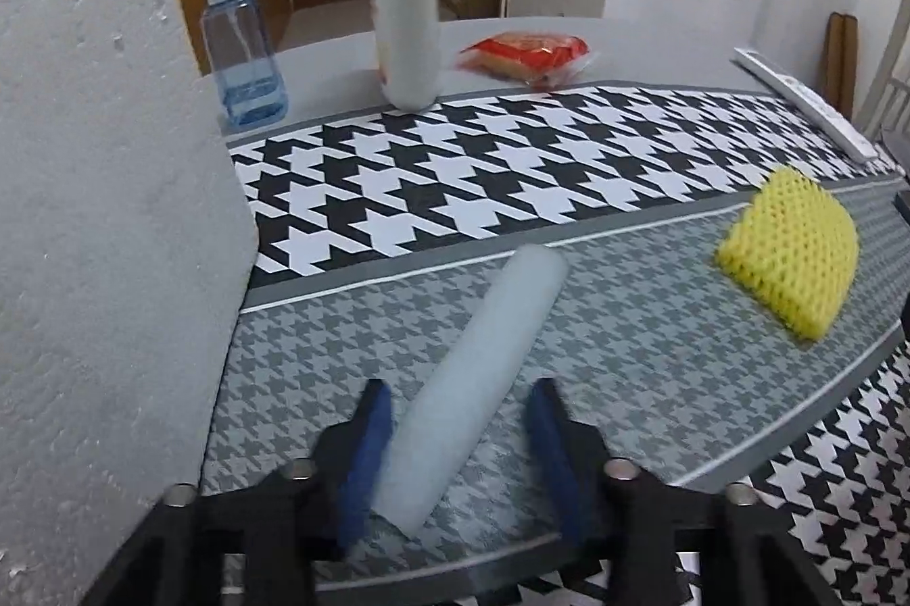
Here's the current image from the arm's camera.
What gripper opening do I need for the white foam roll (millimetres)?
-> 23 millimetres.
